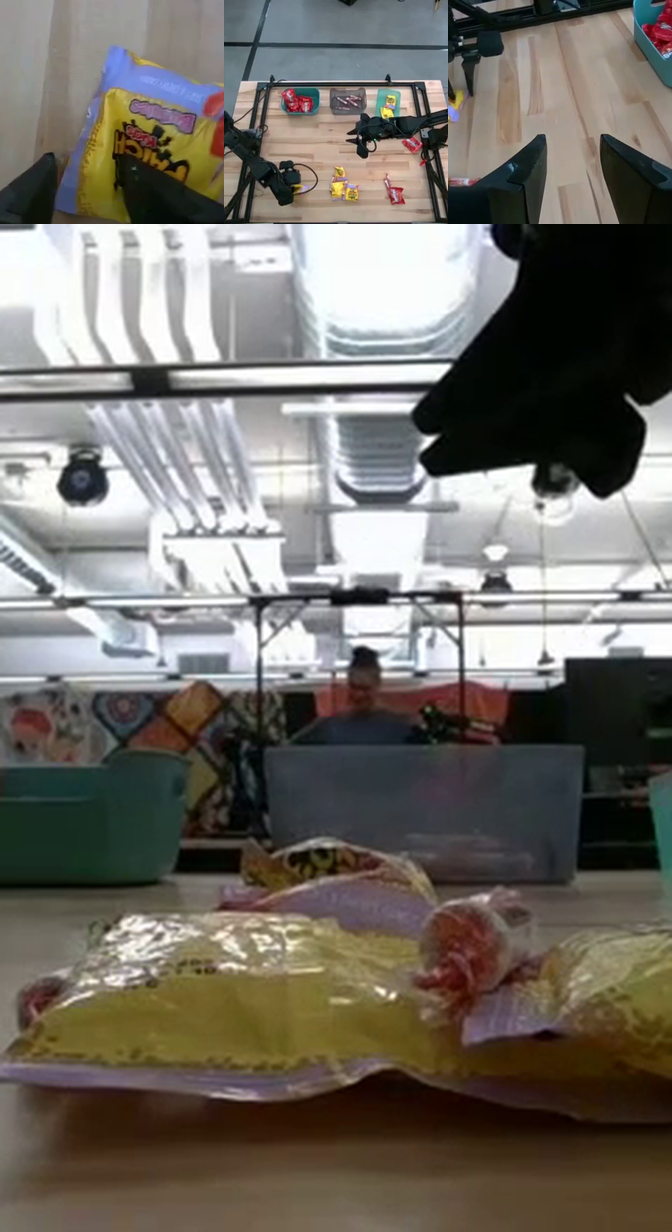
**Looking at this photo, would you say point column 210, row 207 is nearer to the camera than point column 205, row 188? (yes/no)**
Yes.

**Camera-to-lone yellow packet located at column 166, row 154 range, in millimetres? Leave out the unit.**
90

**Give me the depth of point column 69, row 169. I need it in millimetres. Leave out the unit.**
92

**Is point column 96, row 88 out past 150 mm from the camera? (yes/no)**
No.

**camera to point column 189, row 178 distance pls
I need it in millimetres. Leave out the unit.**
90

